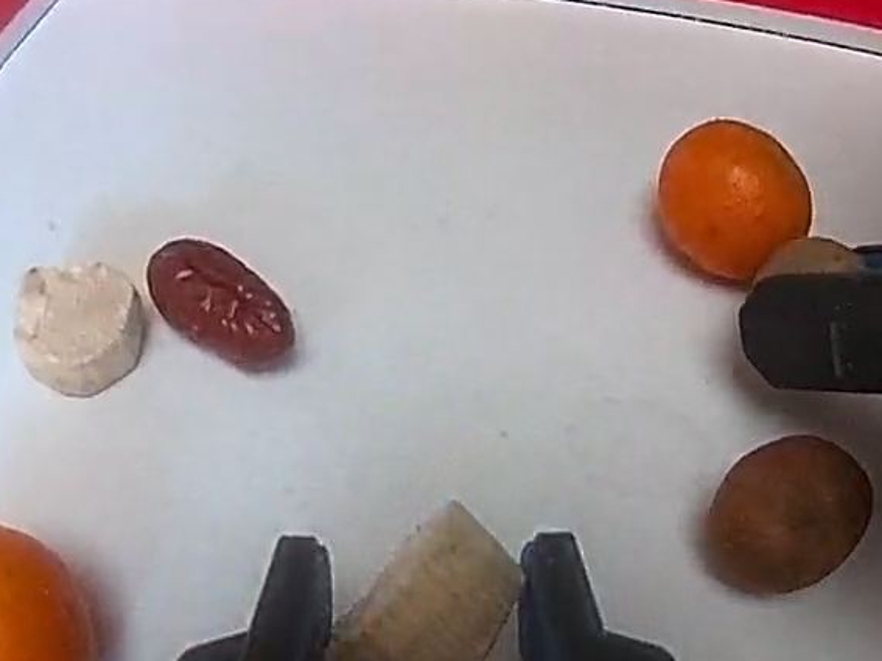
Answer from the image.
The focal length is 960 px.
If the red date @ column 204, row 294 and the beige chunk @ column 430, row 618 swapped places, would the red date look bigger to the camera afterward? Answer: yes
Which sideways nudge to the beige chunk is the risky one with the red date nearby, right or left from the camera's view? Answer: left
Of the statements the beige chunk is nearer or the red date is nearer, regarding closeness to the lens, which one is an error? Answer: the red date is nearer
Which way must the camera pan, left or right, for the red date to leave the frame without ever passing the middle? Answer: right
